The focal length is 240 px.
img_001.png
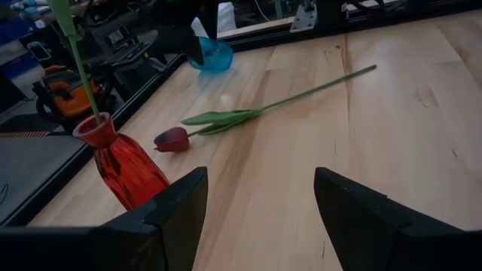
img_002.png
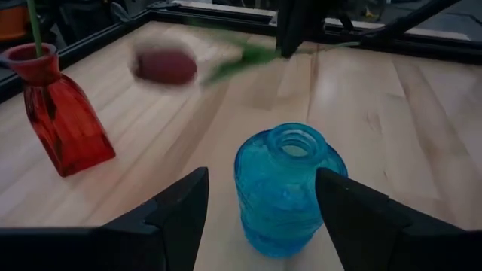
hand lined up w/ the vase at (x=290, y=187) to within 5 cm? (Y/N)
Y

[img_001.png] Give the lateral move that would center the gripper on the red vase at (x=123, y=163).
left: 13.1 cm

